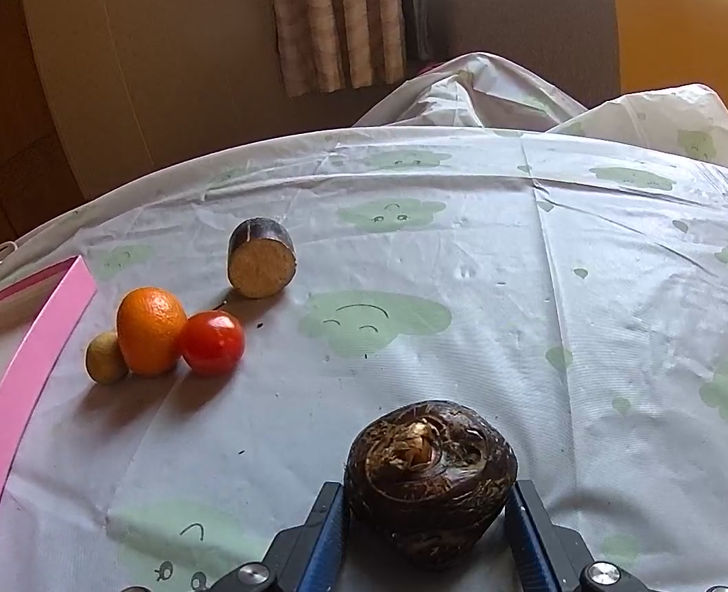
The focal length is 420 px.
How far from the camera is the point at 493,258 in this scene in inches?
8.20

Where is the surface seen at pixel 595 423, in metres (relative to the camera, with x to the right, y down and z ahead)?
(0.079, 0.041, 0.123)

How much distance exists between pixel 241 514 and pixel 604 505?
0.116 metres

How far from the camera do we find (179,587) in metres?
0.101

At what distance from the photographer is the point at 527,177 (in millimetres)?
283

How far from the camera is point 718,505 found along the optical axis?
86mm

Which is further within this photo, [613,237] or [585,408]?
[613,237]

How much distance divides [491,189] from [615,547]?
0.771 feet

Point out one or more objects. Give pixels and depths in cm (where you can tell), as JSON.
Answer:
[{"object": "sofa", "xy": [635, 27]}, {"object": "tomato", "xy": [211, 343], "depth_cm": 16.8}, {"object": "kiwi", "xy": [105, 358], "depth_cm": 17.9}, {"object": "round table", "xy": [635, 288], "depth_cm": 17.5}, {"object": "dark taro root", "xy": [429, 481], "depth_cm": 9.6}]

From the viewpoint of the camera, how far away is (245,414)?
0.156 metres

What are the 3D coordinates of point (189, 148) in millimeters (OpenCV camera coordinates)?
(-605, -530, 1314)

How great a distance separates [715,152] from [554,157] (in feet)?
0.998

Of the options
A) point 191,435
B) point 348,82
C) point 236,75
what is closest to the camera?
point 191,435

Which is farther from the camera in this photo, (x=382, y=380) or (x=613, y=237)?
(x=613, y=237)

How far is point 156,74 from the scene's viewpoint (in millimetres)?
1165

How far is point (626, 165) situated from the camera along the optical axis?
0.297m

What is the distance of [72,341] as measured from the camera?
9.03 inches

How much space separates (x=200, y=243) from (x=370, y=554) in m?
0.243
